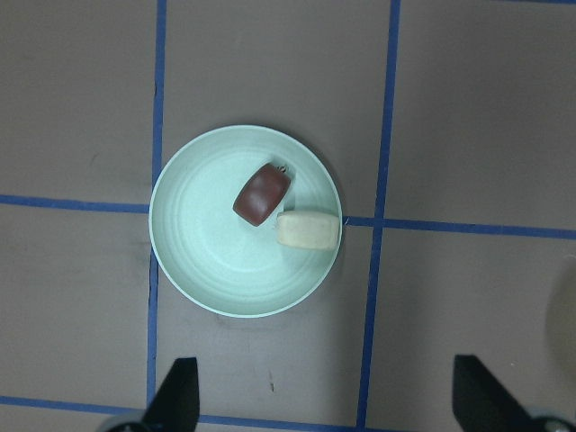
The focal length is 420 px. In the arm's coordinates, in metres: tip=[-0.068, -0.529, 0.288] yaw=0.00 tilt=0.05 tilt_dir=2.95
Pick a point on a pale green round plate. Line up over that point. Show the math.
Pale green round plate: pixel (229, 265)
Where the gripper would land: (315, 252)
Offset right in the picture ≈ -0.093 m
Offset up in the picture ≈ -0.022 m
Picture right, in the arm's axes = (cos(yaw), sin(yaw)) = (cos(0.00), sin(0.00)) = (1.000, 0.000)
Picture up, in the arm's axes = (-sin(yaw), cos(yaw)) = (0.000, 1.000)
Move = offset right · picture right + offset up · picture up = -0.093 · (1.000, 0.000) + (-0.022) · (0.000, 1.000) = (-0.093, -0.022) m
Goal = tip + move = (-0.068, -0.529) + (-0.093, -0.022) = (-0.161, -0.551) m
Length of the move = √((-0.093)² + (-0.022)²) = 0.096 m
Lined up already (within 0.02 m)? 0.096 ≥ 0.02, so no
